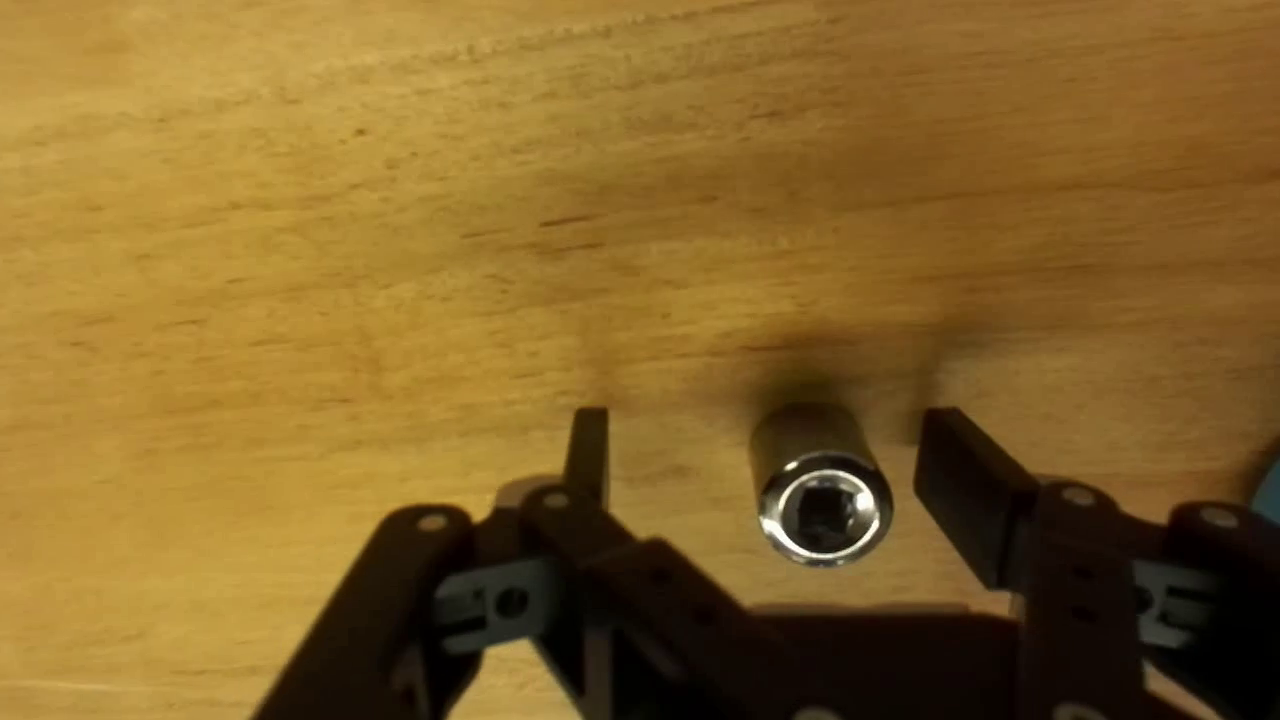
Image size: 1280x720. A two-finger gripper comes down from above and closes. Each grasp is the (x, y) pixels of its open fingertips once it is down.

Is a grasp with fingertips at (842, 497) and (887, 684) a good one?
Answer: No

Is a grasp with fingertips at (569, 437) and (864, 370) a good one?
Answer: No

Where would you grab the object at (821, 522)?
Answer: [[707, 494], [920, 435]]

